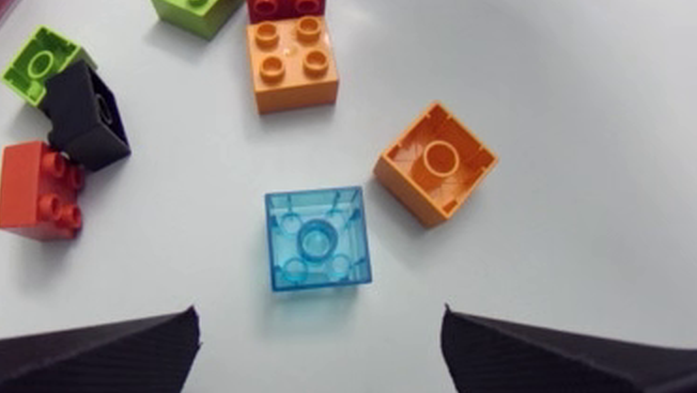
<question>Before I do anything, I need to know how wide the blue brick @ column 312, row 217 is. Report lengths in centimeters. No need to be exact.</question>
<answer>3 cm.</answer>
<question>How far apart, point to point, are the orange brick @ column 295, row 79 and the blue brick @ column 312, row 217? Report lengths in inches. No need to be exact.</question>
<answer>2 in.</answer>
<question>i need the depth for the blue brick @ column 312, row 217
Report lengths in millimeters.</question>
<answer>139 mm.</answer>
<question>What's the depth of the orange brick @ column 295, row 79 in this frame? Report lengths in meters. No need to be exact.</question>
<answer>0.15 m.</answer>
